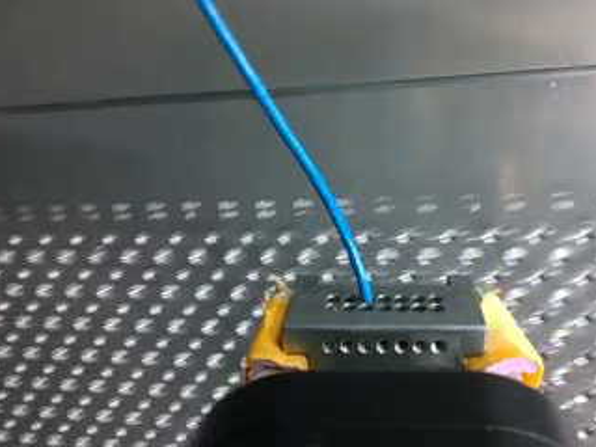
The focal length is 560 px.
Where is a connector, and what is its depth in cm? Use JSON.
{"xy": [384, 313], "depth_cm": 11.8}
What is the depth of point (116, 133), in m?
0.282
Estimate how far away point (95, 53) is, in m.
0.272
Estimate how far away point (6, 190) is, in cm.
30.6
